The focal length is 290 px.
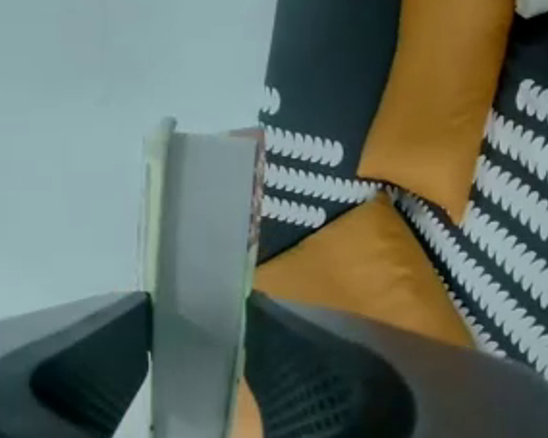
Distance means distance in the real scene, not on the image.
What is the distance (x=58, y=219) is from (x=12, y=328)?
63.3 centimetres

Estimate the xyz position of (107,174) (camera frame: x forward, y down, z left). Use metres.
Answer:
(0.513, -0.079, 0.329)

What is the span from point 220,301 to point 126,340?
0.04 m

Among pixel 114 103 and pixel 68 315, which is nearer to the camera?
pixel 68 315

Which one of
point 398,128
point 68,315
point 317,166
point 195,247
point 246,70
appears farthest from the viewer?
point 317,166

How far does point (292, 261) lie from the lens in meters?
0.58

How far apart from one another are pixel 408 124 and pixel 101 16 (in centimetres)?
52.2

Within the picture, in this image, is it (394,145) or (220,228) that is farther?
(394,145)

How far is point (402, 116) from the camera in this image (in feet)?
1.36

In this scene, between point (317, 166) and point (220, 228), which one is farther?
point (317, 166)

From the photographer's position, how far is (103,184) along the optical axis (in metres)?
0.52

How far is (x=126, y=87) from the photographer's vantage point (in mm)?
431

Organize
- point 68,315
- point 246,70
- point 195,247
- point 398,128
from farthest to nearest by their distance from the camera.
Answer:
1. point 246,70
2. point 398,128
3. point 195,247
4. point 68,315

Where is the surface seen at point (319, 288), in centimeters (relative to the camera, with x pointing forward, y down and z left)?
(53.0, 12.1, -8.0)

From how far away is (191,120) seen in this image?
1.641 ft

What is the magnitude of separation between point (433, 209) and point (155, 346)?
0.53 metres

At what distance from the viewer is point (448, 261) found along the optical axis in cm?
47.5

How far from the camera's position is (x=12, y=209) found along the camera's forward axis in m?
0.49

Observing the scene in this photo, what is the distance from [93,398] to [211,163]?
8.0cm

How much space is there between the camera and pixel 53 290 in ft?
2.12

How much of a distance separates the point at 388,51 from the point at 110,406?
527mm

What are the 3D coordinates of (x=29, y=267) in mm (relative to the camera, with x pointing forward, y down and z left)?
(588, 155, 600)

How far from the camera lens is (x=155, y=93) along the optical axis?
17.81 inches
